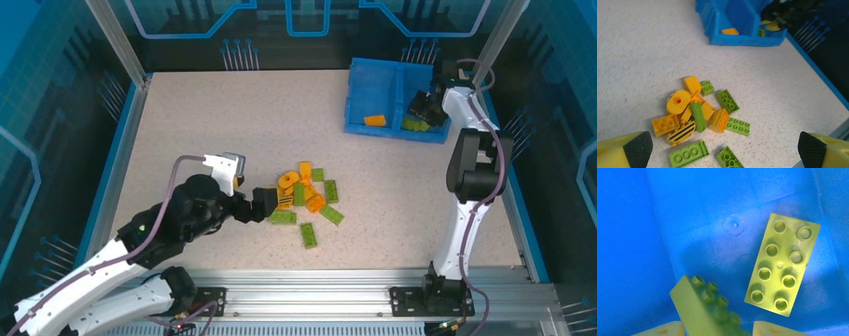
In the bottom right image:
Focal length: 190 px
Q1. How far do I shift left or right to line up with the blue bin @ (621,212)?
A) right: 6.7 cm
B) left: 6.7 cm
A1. B

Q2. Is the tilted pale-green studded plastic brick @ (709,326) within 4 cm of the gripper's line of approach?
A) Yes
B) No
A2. A

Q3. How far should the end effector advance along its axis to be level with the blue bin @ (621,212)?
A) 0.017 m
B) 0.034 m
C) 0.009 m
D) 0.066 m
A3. D

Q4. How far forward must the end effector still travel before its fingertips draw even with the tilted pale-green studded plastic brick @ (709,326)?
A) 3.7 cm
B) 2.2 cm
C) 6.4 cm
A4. B

